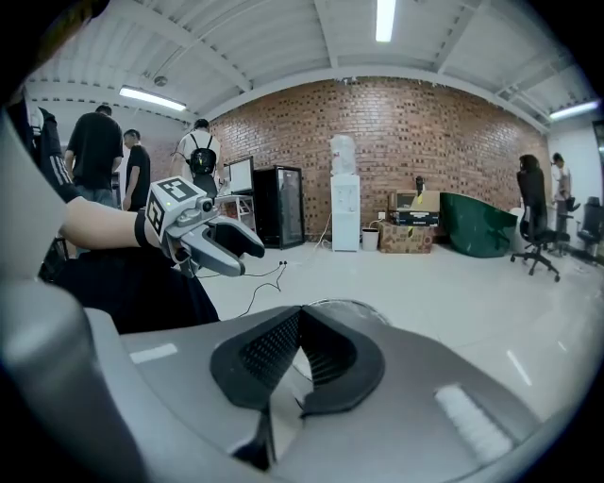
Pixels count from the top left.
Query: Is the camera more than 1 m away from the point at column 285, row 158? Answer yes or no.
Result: yes
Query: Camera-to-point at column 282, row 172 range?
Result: The photo places the point at column 282, row 172 at a depth of 1.63 m.
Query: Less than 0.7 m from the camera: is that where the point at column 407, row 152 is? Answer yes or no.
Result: no
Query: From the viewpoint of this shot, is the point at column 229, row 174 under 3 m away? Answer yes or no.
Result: yes
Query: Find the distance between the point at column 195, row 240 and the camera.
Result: In this image, the depth of the point at column 195, row 240 is roughly 0.16 m.
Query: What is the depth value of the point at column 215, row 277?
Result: Judging by eye, the point at column 215, row 277 is 1.11 m from the camera.
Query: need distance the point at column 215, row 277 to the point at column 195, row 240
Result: The straight-line distance between the point at column 215, row 277 and the point at column 195, row 240 is 1.19 m.
